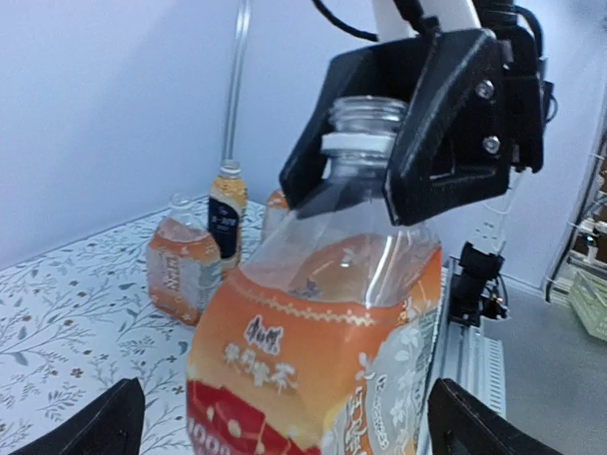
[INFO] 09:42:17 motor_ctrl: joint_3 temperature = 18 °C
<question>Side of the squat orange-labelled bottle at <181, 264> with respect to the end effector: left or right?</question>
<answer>Hmm, left.</answer>
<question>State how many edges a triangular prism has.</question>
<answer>A triangular prism has nine edges.</answer>
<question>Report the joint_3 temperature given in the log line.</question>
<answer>The joint_3 temperature is 18 °C.</answer>
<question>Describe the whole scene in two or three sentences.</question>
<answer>A bottle with an orange, flower-decorated label fills the foreground, with a black robot gripper around its neck. Behind it, several other bottles stand on a white surface printed with small dark sprigs, in front of a plain pale wall. Another piece of dark equipment stands on the right, and two dark fingertips poke in at the bottom edge.</answer>
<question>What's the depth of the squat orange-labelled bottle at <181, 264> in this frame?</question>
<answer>About 0.429 metres.</answer>
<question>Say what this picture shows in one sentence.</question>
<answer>A black robot gripper holds a clear bottle with an orange label by its neck, with more bottles standing on a patterned surface behind it.</answer>
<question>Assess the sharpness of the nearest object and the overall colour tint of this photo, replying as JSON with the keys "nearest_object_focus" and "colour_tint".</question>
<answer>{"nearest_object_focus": "blurry", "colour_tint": "bluish"}</answer>
